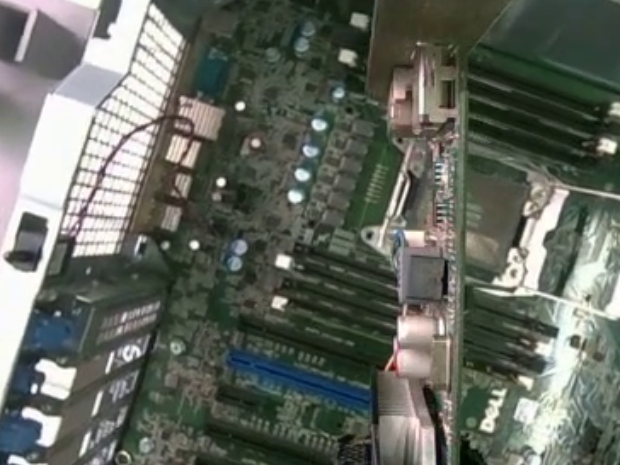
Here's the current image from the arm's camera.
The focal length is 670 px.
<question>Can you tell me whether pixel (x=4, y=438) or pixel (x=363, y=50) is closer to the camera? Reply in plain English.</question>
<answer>Checking pixel (x=4, y=438) against pixel (x=363, y=50), the one with less depth is pixel (x=4, y=438).</answer>
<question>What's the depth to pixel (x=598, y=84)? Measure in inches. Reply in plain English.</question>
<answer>Judging by eye, pixel (x=598, y=84) is 14.0 in from the camera.</answer>
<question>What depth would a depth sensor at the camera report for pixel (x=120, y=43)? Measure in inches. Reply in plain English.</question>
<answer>The camera is separated from pixel (x=120, y=43) by 9.7 in.</answer>
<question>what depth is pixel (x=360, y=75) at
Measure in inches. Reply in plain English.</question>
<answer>Seen from the camera, pixel (x=360, y=75) lies at a depth of 14.5 in.</answer>
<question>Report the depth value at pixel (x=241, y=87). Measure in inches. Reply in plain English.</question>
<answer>The distance from the camera to pixel (x=241, y=87) is 14.9 in.</answer>
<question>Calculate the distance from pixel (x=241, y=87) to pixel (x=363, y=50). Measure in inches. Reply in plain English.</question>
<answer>From pixel (x=241, y=87) to pixel (x=363, y=50) it is 2.8 in.</answer>
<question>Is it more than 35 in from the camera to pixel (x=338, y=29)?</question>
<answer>No.</answer>
